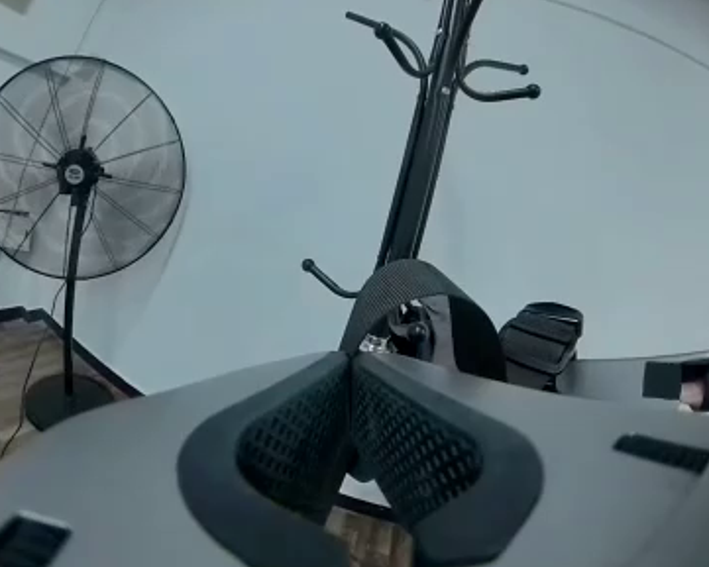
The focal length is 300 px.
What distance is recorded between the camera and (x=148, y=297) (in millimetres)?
1171

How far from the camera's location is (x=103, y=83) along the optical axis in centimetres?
67.3

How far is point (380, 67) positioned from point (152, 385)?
1674 mm

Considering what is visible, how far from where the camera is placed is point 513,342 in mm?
191

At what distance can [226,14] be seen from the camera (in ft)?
2.943

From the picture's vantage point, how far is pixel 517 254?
900mm

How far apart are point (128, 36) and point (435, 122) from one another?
1.795 m

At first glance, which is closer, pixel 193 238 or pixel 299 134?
pixel 299 134

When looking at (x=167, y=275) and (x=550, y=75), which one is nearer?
(x=550, y=75)

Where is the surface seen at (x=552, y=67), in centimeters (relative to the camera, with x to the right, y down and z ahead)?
(73.0, -72.7, 76.4)

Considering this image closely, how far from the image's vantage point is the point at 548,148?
2.700 feet

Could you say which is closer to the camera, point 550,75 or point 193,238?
point 550,75

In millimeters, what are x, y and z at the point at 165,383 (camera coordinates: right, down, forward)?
(-833, 487, 1232)

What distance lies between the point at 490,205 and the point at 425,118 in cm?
62.2

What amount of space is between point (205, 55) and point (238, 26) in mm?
197

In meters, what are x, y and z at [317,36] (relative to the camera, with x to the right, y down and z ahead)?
(-0.142, -0.924, 0.867)

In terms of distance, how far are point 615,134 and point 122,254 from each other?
6.171ft

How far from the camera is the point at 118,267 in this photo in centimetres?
97.7

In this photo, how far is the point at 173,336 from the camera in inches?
46.34

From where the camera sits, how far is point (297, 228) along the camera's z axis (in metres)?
1.003

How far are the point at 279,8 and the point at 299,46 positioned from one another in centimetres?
23.6
